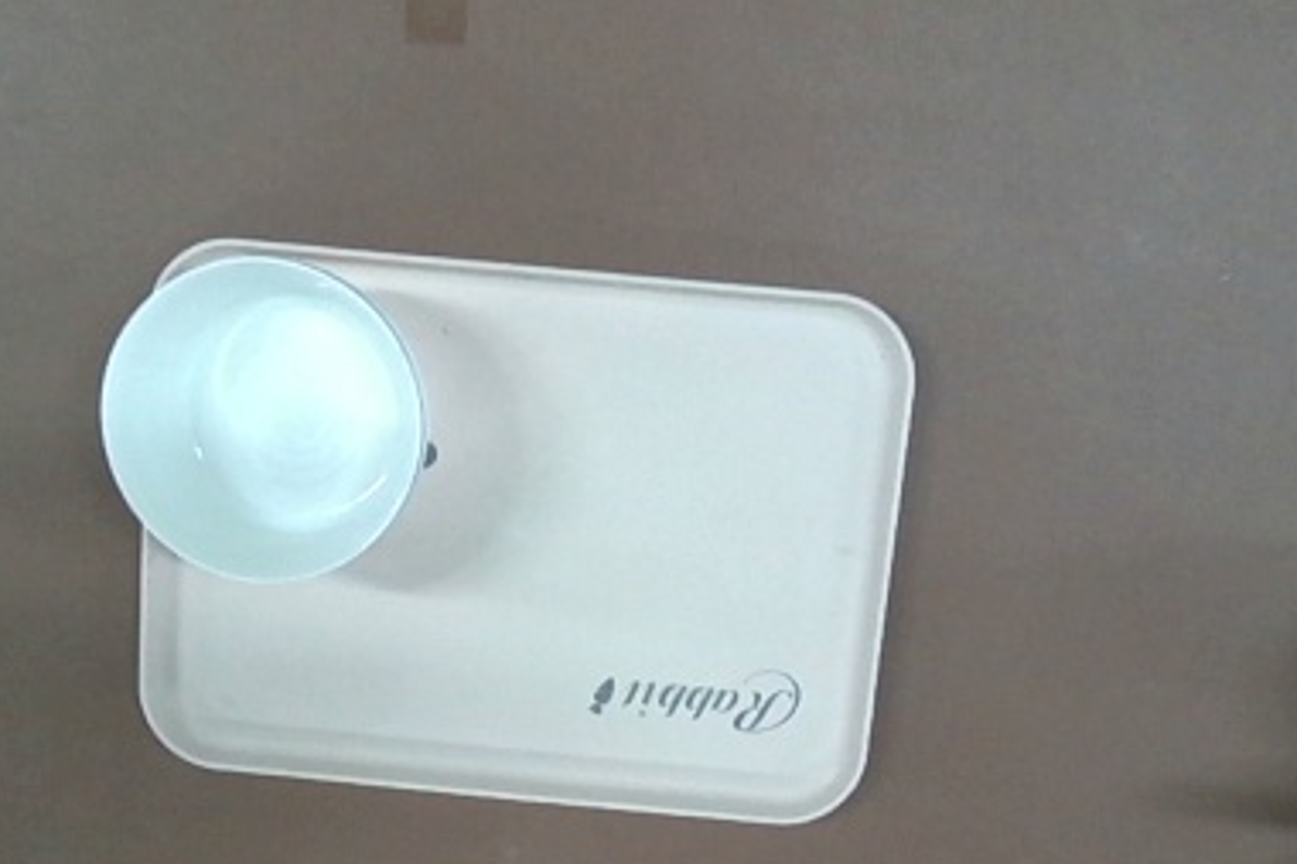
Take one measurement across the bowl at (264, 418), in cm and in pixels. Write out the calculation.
True span ≈ 12.0 cm
Edges: (264, 257), (264, 582)
Apparent span = 582 - 257 = 325 px
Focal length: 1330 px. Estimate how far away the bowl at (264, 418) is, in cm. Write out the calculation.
Depth = focal length * true span / apparent span = 1330 * 12.0 / 325 = 49.1 cm
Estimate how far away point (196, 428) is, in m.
0.519
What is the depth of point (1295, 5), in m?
0.502
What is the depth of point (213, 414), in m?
0.523
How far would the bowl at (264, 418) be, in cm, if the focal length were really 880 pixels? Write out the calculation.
Depth = focal length * true span / apparent span = 880 * 12.0 / 325 = 32.5 cm
